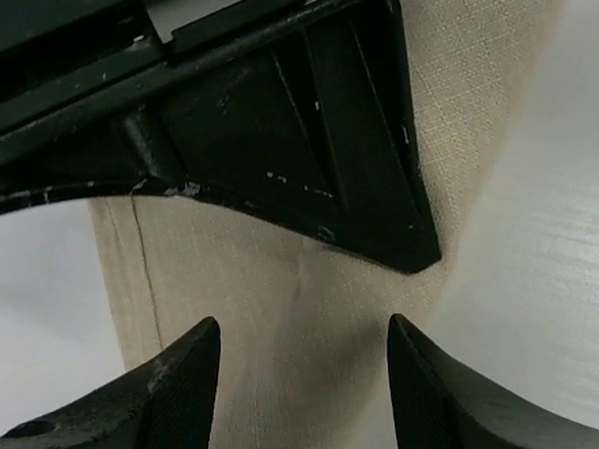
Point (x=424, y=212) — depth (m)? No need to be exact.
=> Around 0.15m
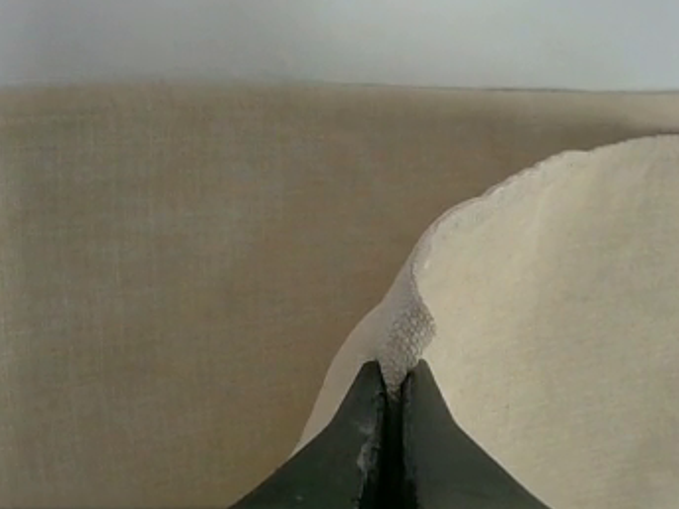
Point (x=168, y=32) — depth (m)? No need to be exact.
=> Around 0.23m
